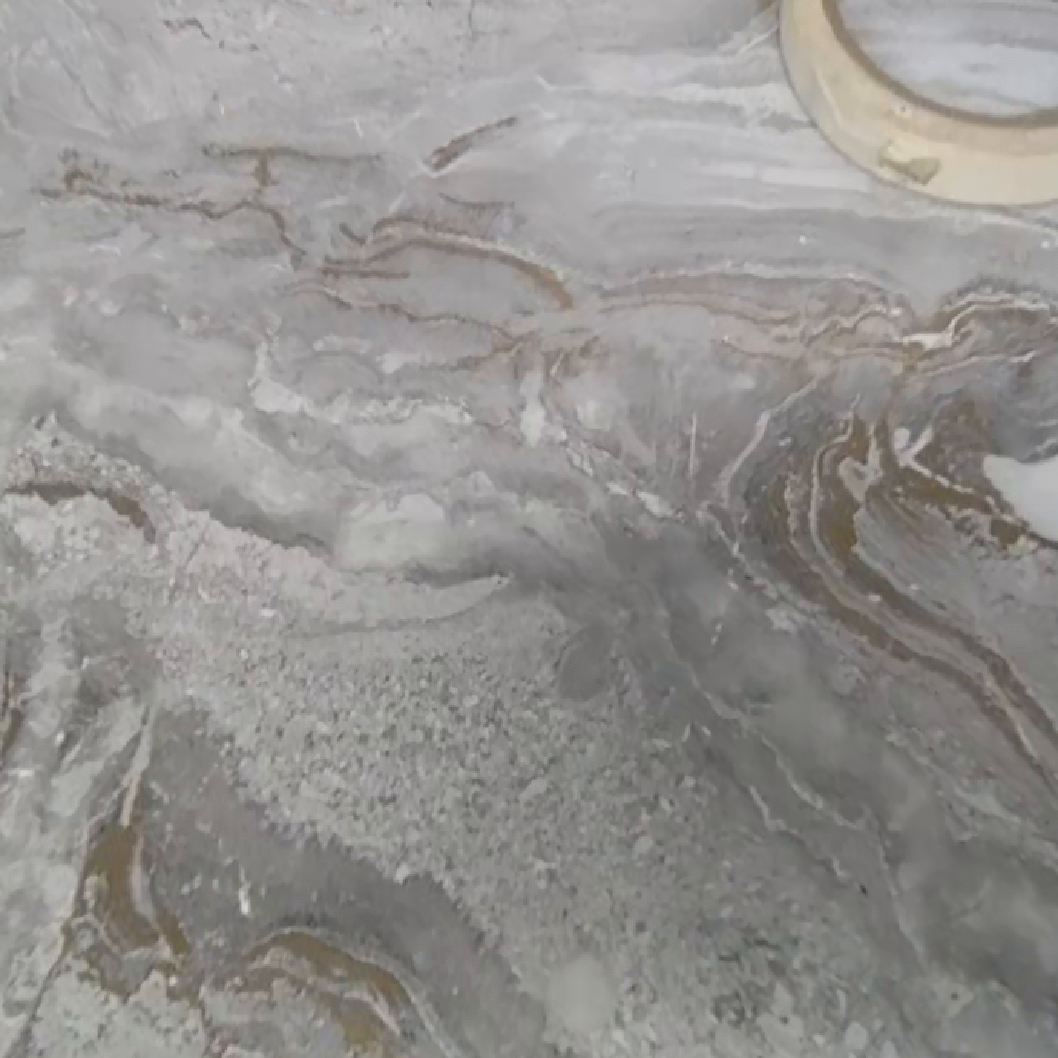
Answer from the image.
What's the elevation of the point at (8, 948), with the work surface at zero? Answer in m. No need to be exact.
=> around 0.00 m
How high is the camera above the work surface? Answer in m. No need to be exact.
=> around 0.20 m
